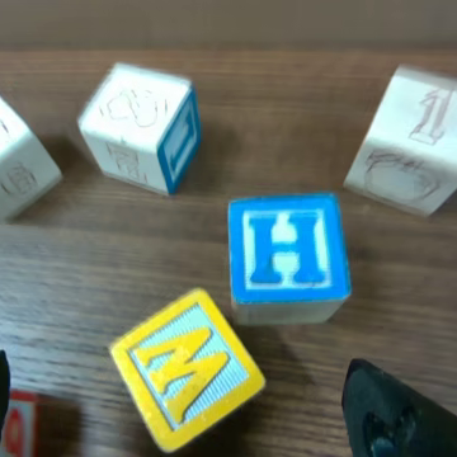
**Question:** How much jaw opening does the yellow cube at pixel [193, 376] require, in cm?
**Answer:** 3.1 centimeters

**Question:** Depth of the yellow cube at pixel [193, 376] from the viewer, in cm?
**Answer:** 10.8 centimeters

